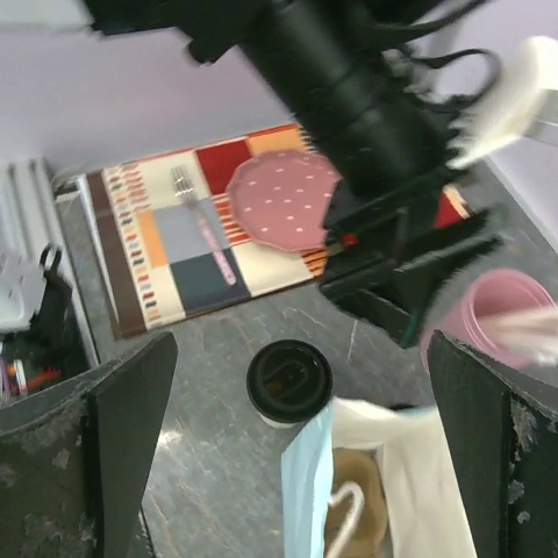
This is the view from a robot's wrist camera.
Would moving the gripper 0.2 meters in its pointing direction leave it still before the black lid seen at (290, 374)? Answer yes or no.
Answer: No.
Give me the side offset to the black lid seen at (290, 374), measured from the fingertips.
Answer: About 0.015 meters left, I think.
